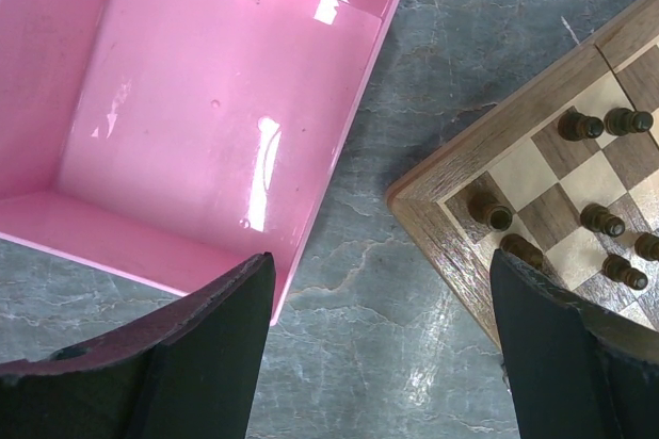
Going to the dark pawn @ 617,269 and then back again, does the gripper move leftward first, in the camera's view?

no

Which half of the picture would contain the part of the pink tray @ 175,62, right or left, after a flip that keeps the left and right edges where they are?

left

